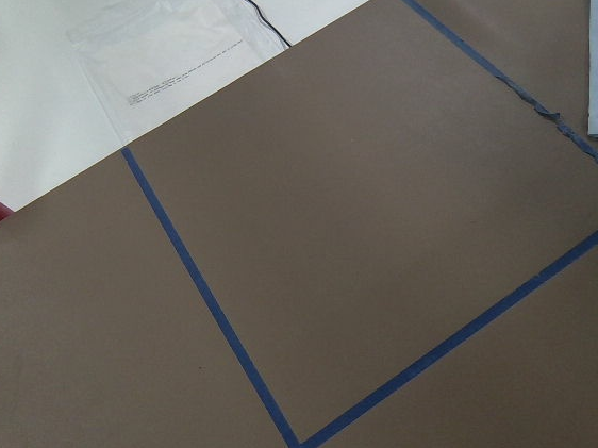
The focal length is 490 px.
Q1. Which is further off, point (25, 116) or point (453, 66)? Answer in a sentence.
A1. That's point (25, 116).

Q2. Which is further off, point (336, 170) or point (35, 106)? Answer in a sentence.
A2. That's point (35, 106).

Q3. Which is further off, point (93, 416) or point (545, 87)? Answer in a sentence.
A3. That's point (545, 87).

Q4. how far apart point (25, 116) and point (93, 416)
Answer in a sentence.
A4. I get 537 mm.

